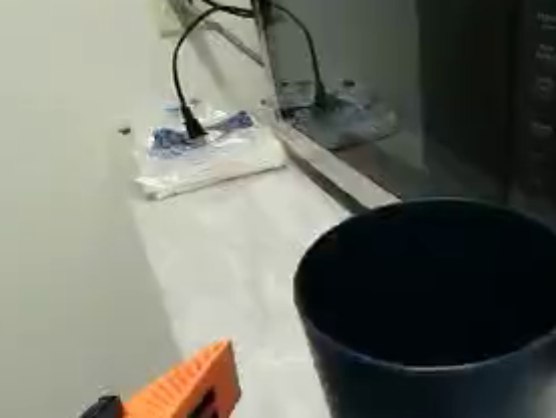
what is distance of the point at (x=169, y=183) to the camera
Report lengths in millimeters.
625 mm.
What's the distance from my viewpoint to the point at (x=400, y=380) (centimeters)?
11 cm.
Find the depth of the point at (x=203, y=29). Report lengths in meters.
0.67 m.
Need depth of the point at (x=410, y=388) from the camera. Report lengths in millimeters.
108 mm.
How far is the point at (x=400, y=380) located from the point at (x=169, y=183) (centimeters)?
54 cm.
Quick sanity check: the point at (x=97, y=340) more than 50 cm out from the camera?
Yes.
